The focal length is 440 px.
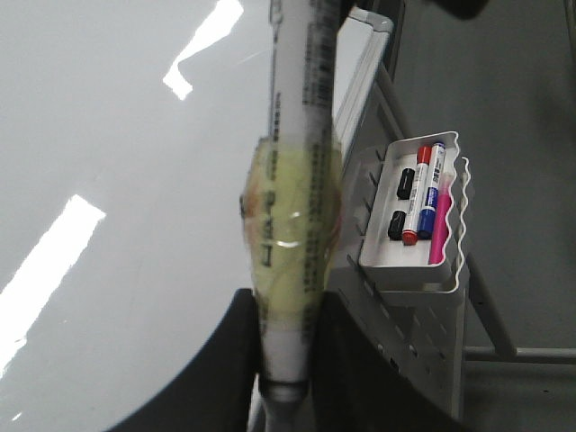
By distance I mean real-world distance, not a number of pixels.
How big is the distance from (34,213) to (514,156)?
4.731 feet

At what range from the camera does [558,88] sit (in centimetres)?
151.6

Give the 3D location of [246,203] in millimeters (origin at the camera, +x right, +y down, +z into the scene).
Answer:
(-10, 1, 108)

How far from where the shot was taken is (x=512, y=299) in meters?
1.150

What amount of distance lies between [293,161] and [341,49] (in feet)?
1.252

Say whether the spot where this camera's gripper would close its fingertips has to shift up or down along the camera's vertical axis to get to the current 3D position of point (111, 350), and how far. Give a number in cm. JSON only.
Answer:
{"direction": "down", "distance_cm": 4.4}

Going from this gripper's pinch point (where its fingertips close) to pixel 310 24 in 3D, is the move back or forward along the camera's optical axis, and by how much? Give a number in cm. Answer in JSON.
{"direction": "back", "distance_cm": 2.4}

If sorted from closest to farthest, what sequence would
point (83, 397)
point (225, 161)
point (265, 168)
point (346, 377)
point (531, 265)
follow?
point (346, 377), point (265, 168), point (83, 397), point (225, 161), point (531, 265)

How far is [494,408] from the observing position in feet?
3.274

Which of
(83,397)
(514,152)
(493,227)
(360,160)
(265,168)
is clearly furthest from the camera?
(514,152)

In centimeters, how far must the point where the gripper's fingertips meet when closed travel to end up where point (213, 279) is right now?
15.3

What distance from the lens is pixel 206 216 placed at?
0.286m

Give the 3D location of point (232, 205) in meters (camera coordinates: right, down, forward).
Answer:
(-0.037, 0.005, 0.296)

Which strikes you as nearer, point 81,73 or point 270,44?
point 81,73

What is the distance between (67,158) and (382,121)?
38.2 cm

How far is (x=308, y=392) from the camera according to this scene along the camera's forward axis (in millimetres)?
107

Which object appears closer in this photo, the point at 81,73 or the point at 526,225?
the point at 81,73

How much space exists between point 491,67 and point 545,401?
1.185 meters

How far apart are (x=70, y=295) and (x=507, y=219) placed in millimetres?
1292

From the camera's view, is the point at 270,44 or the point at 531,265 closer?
the point at 270,44

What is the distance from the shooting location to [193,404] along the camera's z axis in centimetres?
6.6

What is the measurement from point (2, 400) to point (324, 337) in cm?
18.8

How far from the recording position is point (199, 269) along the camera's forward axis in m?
0.263

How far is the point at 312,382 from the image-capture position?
0.354 ft

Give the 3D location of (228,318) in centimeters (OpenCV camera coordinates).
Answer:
(-1.3, 2.6, 9.6)

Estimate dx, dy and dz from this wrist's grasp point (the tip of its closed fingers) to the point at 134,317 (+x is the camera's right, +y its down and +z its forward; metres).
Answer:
(-0.082, 0.031, 0.122)

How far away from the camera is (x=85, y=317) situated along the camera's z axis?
0.233 m
